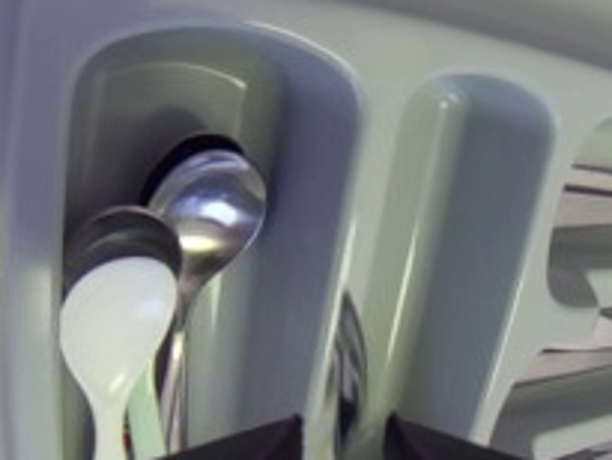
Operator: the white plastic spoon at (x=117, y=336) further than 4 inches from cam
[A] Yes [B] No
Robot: A
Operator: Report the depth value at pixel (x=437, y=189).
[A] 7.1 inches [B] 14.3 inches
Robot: A
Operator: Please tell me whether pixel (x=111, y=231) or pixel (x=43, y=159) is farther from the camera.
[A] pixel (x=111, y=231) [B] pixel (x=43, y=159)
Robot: A
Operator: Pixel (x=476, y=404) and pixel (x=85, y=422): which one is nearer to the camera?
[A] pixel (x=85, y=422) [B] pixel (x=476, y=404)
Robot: A
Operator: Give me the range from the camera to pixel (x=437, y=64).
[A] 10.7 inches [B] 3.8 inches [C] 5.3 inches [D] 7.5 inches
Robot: C
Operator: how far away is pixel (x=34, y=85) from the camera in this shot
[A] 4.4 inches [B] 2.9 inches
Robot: A
